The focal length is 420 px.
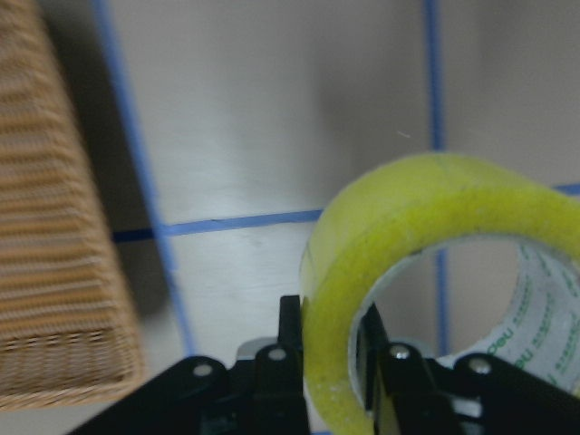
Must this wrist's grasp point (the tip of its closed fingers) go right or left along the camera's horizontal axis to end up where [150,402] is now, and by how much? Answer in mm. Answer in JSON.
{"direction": "left", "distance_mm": 43}

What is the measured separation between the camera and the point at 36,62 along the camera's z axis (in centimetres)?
27.3

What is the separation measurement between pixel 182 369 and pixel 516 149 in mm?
329

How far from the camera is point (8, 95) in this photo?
31.8 centimetres

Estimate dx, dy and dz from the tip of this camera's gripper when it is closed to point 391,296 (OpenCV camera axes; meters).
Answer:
(0.074, 0.035, 0.228)

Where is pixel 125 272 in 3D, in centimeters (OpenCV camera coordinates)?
(-15.3, 5.0, 37.9)

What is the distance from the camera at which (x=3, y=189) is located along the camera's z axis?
1.105ft

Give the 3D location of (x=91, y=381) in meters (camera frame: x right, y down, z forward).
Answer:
(-0.169, 0.136, 0.347)

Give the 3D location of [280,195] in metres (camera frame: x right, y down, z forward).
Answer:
(-0.014, -0.017, 0.357)

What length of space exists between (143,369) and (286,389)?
298 mm

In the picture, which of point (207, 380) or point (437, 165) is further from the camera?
point (437, 165)

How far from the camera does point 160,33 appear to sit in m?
0.316

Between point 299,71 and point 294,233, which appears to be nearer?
point 299,71

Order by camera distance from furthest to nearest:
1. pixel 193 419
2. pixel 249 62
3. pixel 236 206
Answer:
pixel 236 206 > pixel 249 62 > pixel 193 419

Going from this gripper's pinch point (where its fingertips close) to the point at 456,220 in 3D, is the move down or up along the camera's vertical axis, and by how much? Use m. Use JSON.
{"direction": "up", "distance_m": 0.037}

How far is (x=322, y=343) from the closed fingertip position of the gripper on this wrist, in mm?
24

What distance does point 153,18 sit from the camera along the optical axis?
31.3cm

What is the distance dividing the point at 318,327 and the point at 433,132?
251 mm

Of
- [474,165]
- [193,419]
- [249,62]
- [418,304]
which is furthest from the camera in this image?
[418,304]

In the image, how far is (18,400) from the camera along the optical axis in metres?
0.343

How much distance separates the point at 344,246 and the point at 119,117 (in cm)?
27.4

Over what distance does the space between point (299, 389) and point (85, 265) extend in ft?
1.058

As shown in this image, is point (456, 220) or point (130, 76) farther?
point (130, 76)

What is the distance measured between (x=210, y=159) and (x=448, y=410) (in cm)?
29.6

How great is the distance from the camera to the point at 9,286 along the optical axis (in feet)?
1.207

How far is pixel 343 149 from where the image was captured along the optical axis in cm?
34.4

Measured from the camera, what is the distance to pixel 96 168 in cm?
34.8
